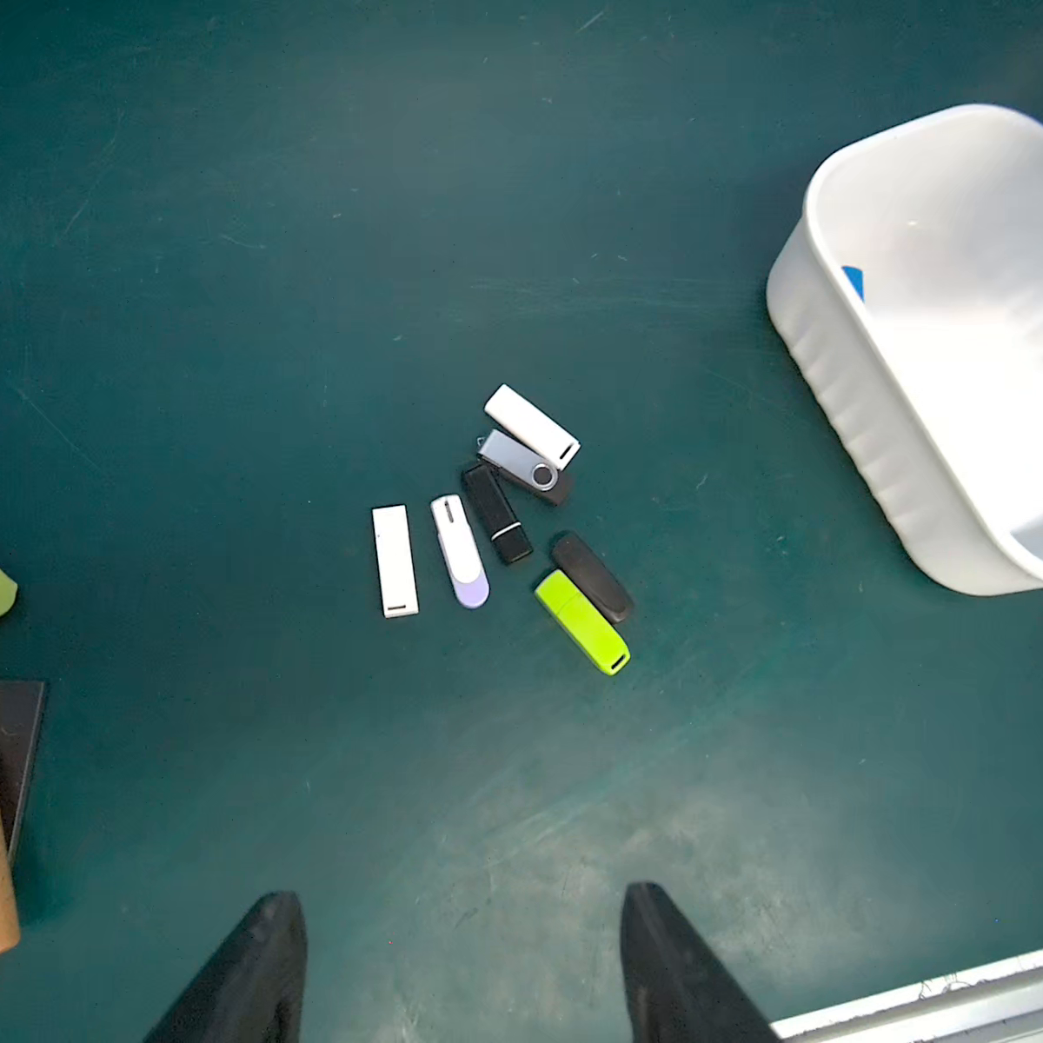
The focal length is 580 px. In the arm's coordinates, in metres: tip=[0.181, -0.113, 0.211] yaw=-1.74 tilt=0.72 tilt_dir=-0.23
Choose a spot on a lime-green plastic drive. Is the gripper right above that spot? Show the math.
Lime-green plastic drive: at (560, 595)
Spot straight below the gripper: (448, 758)
Gap right in the image ≈ 0.058 m
Gap up in the image ≈ 0.075 m
Image right, in the arm's axes = (cos(yaw), sin(yaw)) = (cos(-1.74), sin(-1.74)) = (-0.168, -0.986)
Image up, in the arm's axes = (-sin(yaw), cos(yaw)) = (0.986, -0.168)
Move = gap right × image right + gap up × image up = 0.058 × (-0.168, -0.986) + 0.075 × (0.986, -0.168) = (0.064, -0.070) m
Goal = tip + move = (0.181, -0.113) + (0.064, -0.070) = (0.245, -0.183) m
Length of the move = √(0.064² + (-0.070)²) = 0.095 m
Lined up (within 0.02 m)? 0.095 ≥ 0.02, so no
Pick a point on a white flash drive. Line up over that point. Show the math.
White flash drive: at (398, 584)
Spot straight below the gripper: (448, 758)
Gap right in the image ≈ -0.026 m
Gap up in the image ≈ 0.081 m
Image right, in the arm's axes = (cos(yaw), sin(yaw)) = (cos(-1.74), sin(-1.74)) = (-0.168, -0.986)
Image up, in the arm's axes = (-sin(yaw), cos(yaw)) = (0.986, -0.168)
Move = gap right × image right + gap up × image up = -0.026 × (-0.168, -0.986) + 0.081 × (0.986, -0.168) = (0.084, 0.012) m
Goal = tip + move = (0.181, -0.113) + (0.084, 0.012) = (0.265, -0.101) m
Length of the move = √(0.084² + 0.012²) = 0.085 m
Lined up to begin with (within 0.02 m)? 0.085 ≥ 0.02, so no
